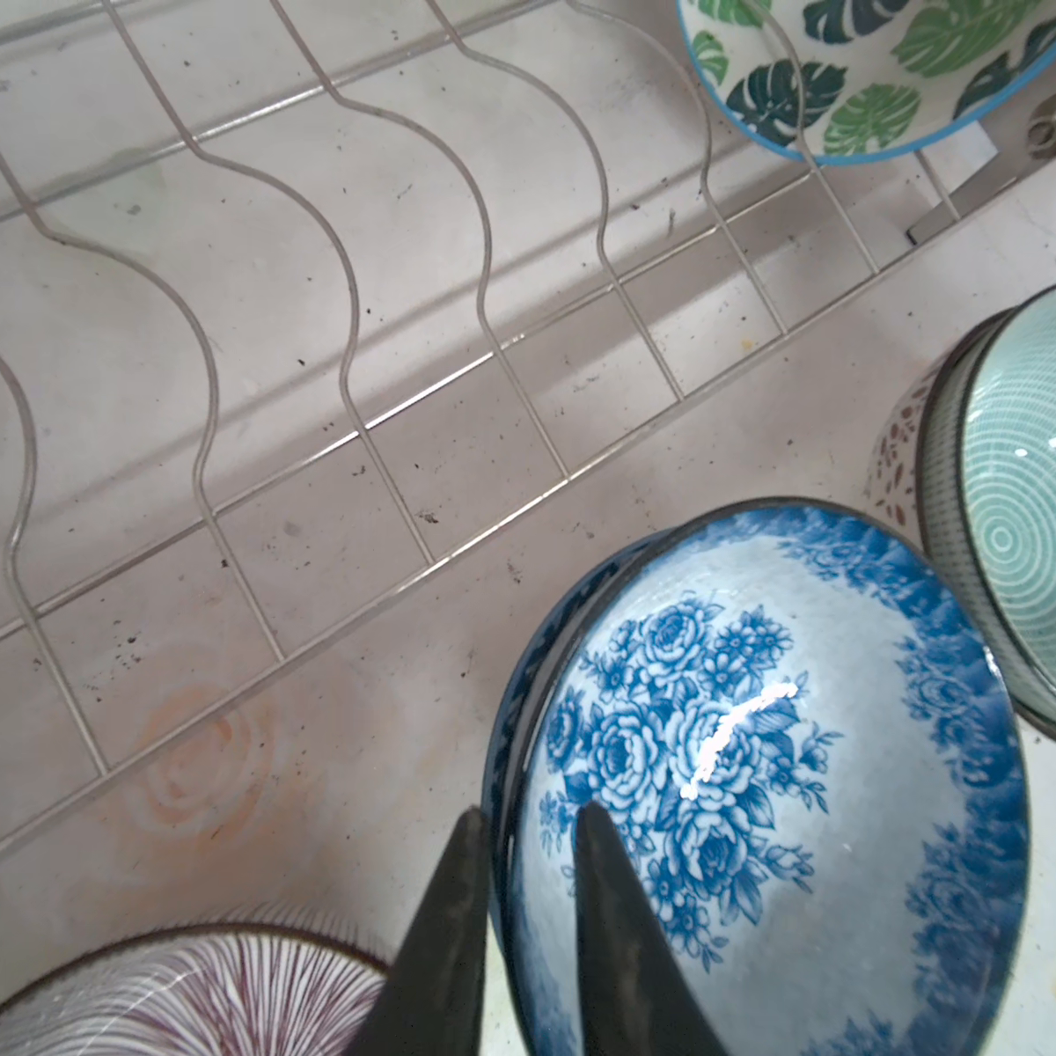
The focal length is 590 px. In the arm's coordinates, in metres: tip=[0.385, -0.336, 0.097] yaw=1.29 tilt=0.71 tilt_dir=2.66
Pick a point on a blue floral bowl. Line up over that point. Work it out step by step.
Blue floral bowl: at (765, 795)
Where the gripper would land: (517, 825)
Gap right in the image ~ 0.059 m
Gap up in the image ~ -0.001 m
Image right, in the arm's axes = (cos(yaw), sin(yaw)) = (cos(1.29), sin(1.29)) = (0.277, 0.961)
Image up, in the arm's axes = (-sin(yaw), cos(yaw)) = (-0.961, 0.277)
Move = gap right * image right + gap up * image up = 0.059 * (0.277, 0.961) + (-0.001) * (-0.961, 0.277) = (0.017, 0.056) m
New position = tip + move = (0.385, -0.336) + (0.017, 0.056) = (0.402, -0.280) m
Length of the move = sqrt(0.017**2 + 0.056**2) = 0.059 m
Lined up before moving (within 0.02 m)? 0.059 >= 0.02, so no
